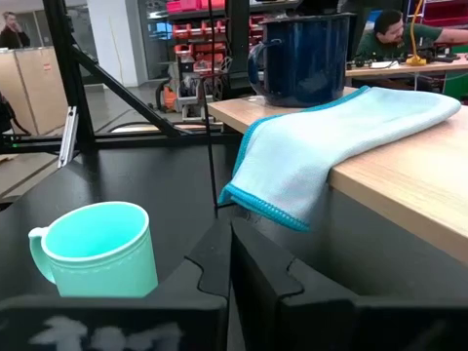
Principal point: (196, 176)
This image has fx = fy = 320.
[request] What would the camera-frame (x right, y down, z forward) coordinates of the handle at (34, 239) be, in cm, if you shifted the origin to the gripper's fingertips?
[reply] [-16.0, 3.9, 17.8]
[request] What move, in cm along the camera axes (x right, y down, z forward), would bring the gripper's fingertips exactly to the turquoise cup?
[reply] [-7.1, 4.6, 12.5]
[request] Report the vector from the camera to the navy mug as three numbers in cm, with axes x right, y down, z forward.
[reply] [10.7, -13.5, 31.1]
